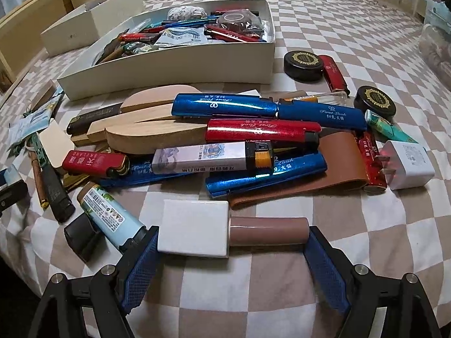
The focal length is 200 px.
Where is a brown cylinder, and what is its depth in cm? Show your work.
Location: (246, 231)
Edges: (269, 217), (269, 245)
Apparent size = 245 - 217 = 28 px
Real size: about 1.5 cm
Depth = focal length * real size / apparent size = 200 * 1.5 / 28 = 10.7 cm
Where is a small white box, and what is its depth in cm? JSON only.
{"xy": [194, 227], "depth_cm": 10.3}
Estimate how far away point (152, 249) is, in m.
0.093
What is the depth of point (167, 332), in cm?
8.6
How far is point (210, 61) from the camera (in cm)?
17.7
